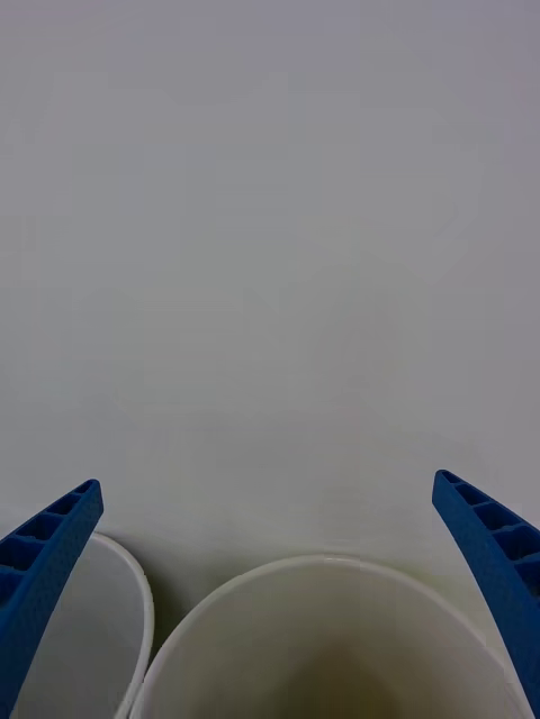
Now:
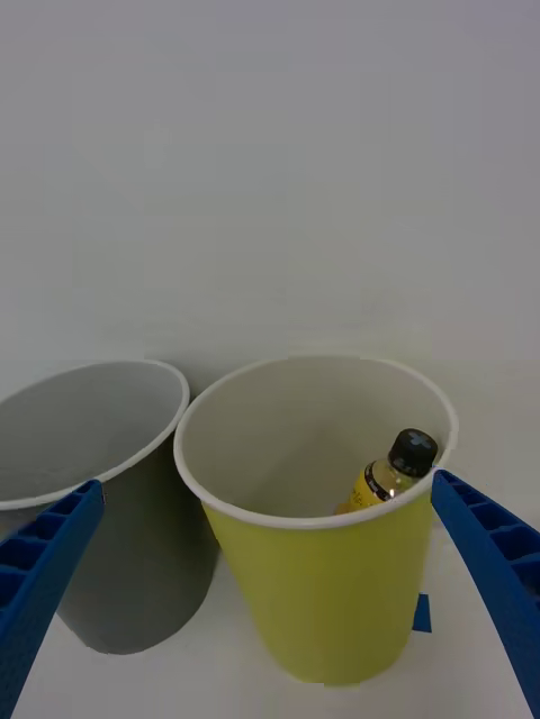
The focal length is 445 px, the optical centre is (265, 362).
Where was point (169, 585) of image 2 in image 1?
out of view
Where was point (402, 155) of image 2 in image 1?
[473, 340]
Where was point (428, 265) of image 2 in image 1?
[492, 477]
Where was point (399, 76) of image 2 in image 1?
[480, 238]
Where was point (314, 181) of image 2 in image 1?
[346, 358]
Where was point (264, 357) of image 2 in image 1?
[258, 552]
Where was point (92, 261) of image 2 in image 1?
[36, 414]
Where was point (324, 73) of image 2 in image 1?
[373, 221]
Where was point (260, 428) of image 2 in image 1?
[247, 659]
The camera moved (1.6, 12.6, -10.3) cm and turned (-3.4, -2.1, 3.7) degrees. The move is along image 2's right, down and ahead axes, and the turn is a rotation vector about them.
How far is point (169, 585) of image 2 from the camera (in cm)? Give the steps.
In image 1: out of view, so can't triangulate
Depth ≈ 40.2 cm
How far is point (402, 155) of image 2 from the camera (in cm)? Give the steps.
In image 1: (473, 340)
Lens distortion: small
Without the rotation = (473, 340) rotated by (3.4, 2.1, -3.7) degrees = (492, 299)
Disparity in y = 299 - 155 = 144 px
Pixels from centre = 299 - 362 = -63 px
Depth = (focal length · move down - pixels from centre · move ahead) / disparity = (445 · 12.6 - (-63) · (-10.3)) / 144 = (5607 - 648.9) / 144 = 4958.1 / 144 = 34.4 cm
